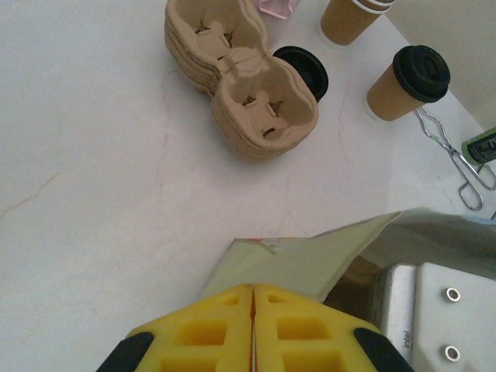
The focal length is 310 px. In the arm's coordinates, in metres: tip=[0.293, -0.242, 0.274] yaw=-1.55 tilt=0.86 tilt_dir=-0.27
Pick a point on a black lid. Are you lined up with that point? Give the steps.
Black lid: pixel (421, 70)
Where the gripper would land, going straight down: (178, 302)
Gap right in the picture ≈ 0.289 m
Gap up in the picture ≈ 0.286 m
Picture right, in the arm's axes = (cos(yaw), sin(yaw)) = (cos(-1.55), sin(-1.55)) = (0.021, -1.000)
Picture up, in the arm's axes = (-sin(yaw), cos(yaw)) = (1.000, 0.021)
Move = gap right × picture right + gap up × picture up = 0.289 × (0.021, -1.000) + 0.286 × (1.000, 0.021) = (0.292, -0.283) m
Goal = tip + move = (0.293, -0.242) + (0.292, -0.283) = (0.585, -0.525) m
Length of the move = √(0.292² + (-0.283)²) = 0.407 m
Lined up (within 0.02 m)? 0.407 ≥ 0.02, so no
